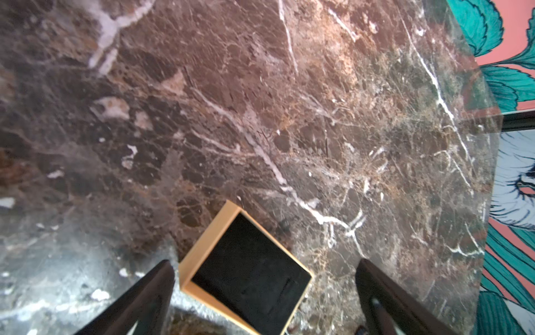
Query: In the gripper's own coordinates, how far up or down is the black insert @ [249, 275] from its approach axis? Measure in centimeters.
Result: 2.1 down
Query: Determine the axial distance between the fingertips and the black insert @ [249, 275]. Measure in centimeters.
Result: 1.1
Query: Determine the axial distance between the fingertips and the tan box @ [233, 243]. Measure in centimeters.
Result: 1.7
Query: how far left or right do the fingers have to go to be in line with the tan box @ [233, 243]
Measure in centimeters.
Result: 1.8 left
